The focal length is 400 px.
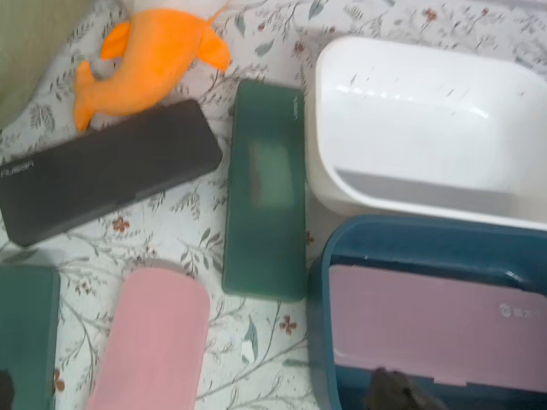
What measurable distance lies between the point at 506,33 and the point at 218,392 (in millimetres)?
511

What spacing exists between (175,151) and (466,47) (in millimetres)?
376

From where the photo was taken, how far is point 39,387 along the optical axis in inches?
10.46

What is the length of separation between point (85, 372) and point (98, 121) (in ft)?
0.68

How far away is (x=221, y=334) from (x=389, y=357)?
0.13 m

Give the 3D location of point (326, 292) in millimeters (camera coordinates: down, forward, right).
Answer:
(57, 298, 34)

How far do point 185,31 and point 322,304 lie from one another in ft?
0.81

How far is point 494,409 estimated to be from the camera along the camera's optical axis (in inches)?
14.70

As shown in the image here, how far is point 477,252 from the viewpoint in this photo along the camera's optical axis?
0.38m

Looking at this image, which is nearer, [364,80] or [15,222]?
[15,222]

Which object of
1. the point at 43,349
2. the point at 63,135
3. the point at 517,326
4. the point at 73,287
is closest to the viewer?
the point at 43,349

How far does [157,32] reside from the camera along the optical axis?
334 millimetres

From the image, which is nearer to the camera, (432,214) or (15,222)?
(15,222)

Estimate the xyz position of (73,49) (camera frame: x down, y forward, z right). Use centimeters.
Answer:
(-15.1, 37.0, -20.7)

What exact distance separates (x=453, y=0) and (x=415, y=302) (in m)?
0.37

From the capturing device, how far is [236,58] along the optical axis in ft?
1.38

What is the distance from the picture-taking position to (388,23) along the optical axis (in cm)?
48.8

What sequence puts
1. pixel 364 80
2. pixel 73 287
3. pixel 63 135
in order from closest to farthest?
pixel 73 287 < pixel 63 135 < pixel 364 80

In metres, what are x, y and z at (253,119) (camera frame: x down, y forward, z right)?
(-0.078, 0.379, -0.022)

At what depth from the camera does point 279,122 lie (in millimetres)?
386

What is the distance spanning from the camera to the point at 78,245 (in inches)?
12.57

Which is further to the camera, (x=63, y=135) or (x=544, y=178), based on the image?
(x=544, y=178)

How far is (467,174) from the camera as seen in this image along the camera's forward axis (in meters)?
0.45
